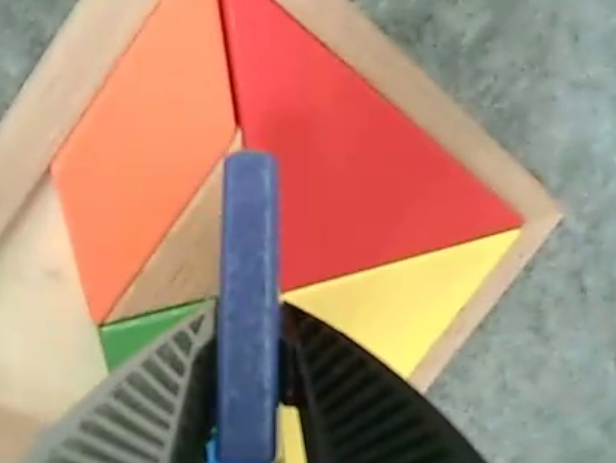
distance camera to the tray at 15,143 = 12.4 centimeters.
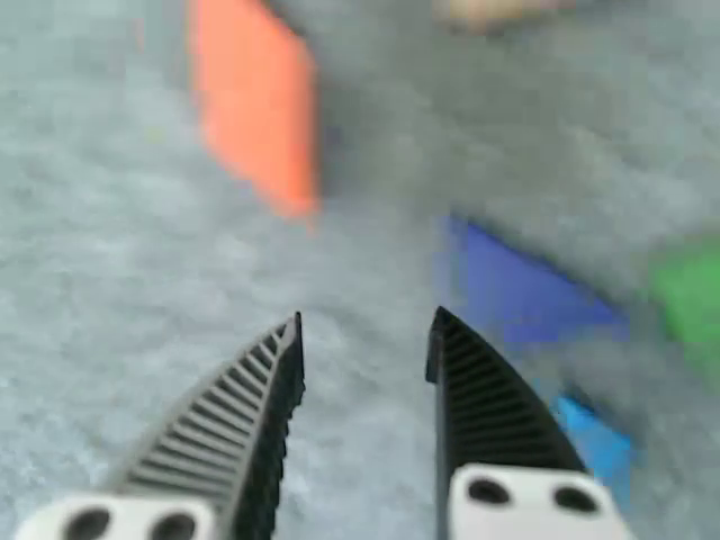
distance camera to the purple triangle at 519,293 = 15.9 centimeters.
